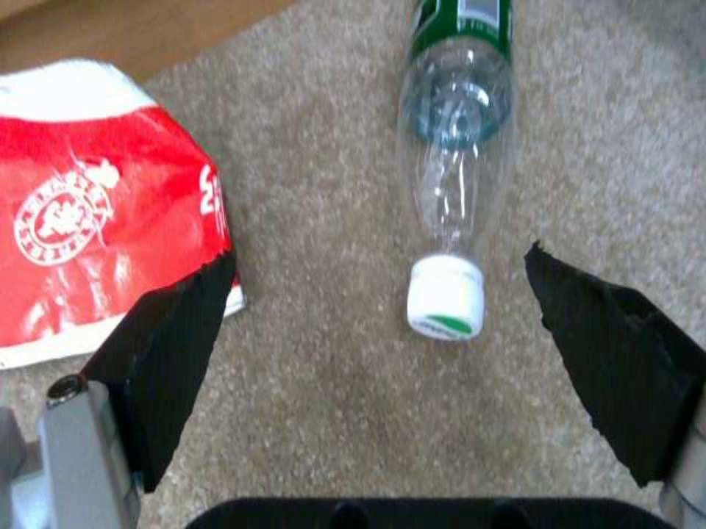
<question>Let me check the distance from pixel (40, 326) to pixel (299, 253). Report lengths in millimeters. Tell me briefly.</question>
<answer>From pixel (40, 326) to pixel (299, 253) it is 121 mm.</answer>
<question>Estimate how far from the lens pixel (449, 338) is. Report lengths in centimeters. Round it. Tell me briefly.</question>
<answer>Pixel (449, 338) has a depth from the camera of 16 cm.</answer>
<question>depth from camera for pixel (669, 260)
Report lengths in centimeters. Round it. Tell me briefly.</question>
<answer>From the viewpoint of this photo, pixel (669, 260) is 19 cm away.</answer>
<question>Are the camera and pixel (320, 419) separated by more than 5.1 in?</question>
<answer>Yes</answer>
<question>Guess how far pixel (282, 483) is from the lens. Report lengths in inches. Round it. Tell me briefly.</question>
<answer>The distance between the lens and pixel (282, 483) is 6 in.</answer>
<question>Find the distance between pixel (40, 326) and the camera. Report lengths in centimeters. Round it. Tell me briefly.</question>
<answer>The range from the camera to pixel (40, 326) is 16 cm.</answer>
